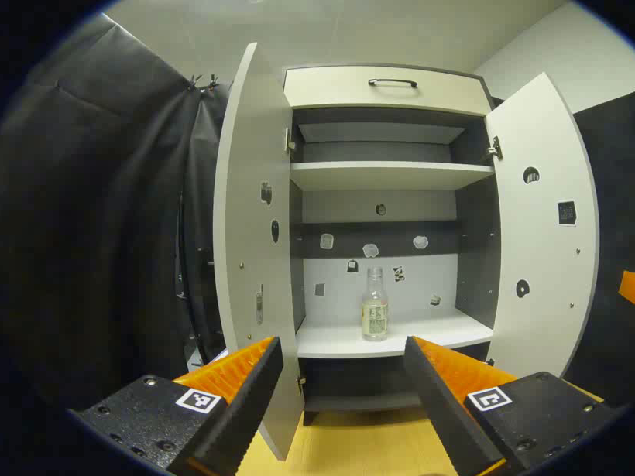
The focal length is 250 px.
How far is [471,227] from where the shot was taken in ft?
1.93

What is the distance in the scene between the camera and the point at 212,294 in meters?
0.81

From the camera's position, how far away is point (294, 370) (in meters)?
0.43

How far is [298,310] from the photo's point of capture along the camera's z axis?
2.102 feet

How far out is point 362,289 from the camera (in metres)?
0.72

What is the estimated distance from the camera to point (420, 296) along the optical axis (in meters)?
0.70

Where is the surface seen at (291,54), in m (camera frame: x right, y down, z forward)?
(-0.305, -1.944, 1.709)

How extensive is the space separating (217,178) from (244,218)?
2.44 inches

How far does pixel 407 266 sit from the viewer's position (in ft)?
2.31

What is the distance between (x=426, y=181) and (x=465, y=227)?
0.664ft

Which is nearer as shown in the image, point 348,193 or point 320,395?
point 320,395

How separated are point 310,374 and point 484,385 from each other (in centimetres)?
69.7

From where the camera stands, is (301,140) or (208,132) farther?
(208,132)

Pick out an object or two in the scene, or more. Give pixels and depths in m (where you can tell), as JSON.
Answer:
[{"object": "cabinet", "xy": [391, 89], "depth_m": 0.442}, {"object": "clear bottle", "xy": [375, 303]}, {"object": "wooden table", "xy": [351, 445]}]

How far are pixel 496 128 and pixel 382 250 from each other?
1.621 feet

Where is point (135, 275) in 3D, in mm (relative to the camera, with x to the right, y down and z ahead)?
(-577, 138, 619)

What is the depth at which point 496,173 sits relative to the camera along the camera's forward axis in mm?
418

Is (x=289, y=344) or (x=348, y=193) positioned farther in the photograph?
(x=348, y=193)
